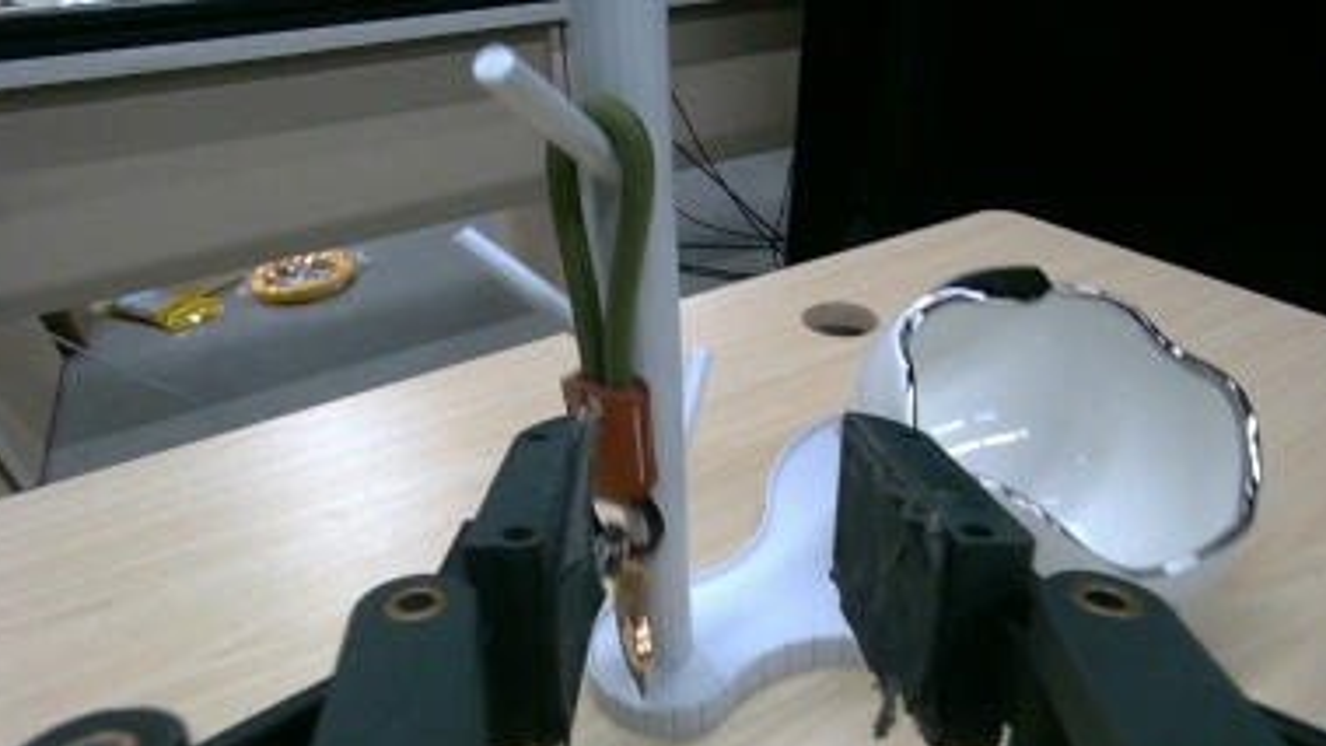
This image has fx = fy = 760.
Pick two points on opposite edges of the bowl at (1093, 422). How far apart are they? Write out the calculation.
Real span ~ 12.1 cm
Edges: (930, 293), (1229, 558)
Span in pixels = sqrt((1229 - 930)**2 + (558 - 293)**2) = 400 px
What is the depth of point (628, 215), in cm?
16.0
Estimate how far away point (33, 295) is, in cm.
123.6
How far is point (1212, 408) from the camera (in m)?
0.264
